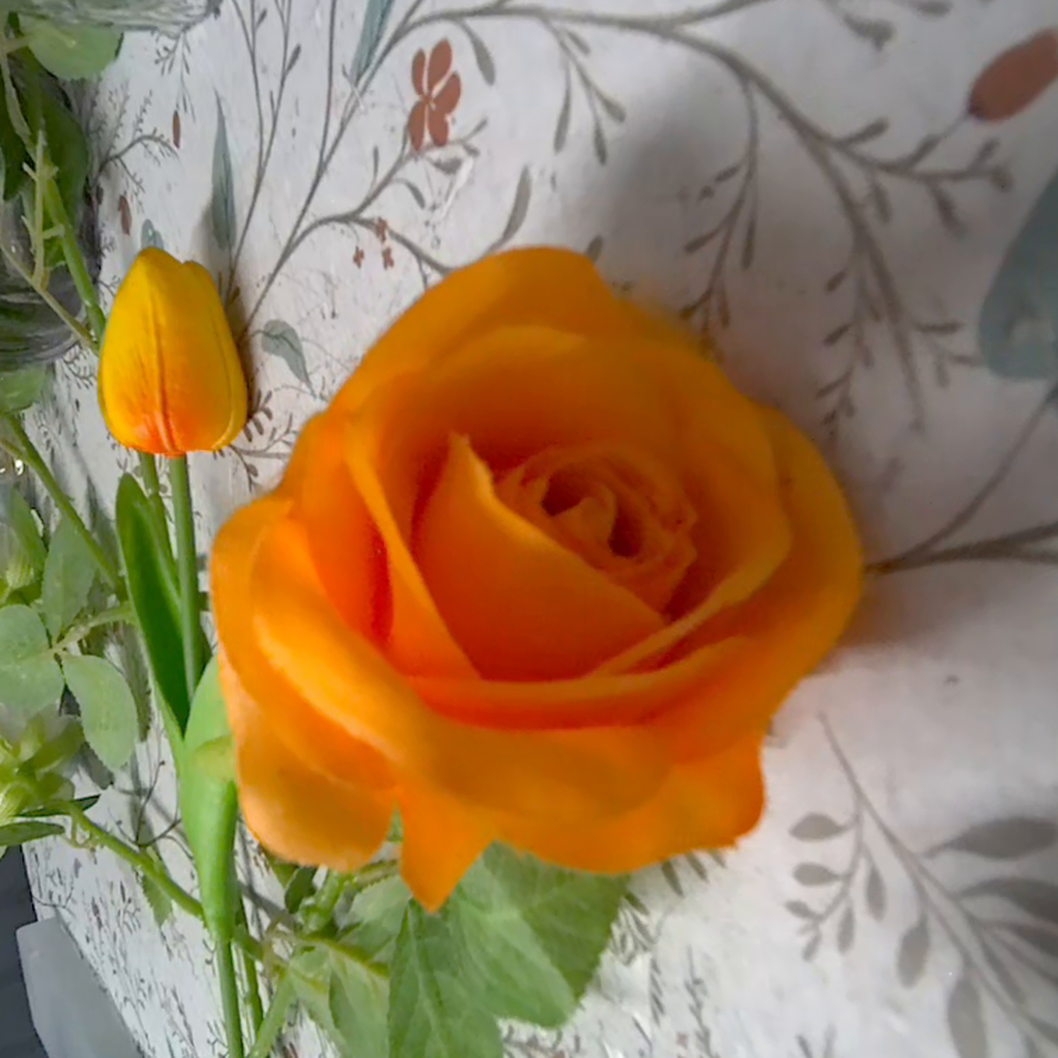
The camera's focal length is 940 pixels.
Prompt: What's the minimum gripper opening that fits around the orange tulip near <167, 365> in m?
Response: 0.032

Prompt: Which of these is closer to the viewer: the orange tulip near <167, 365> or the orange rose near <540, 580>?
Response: orange rose

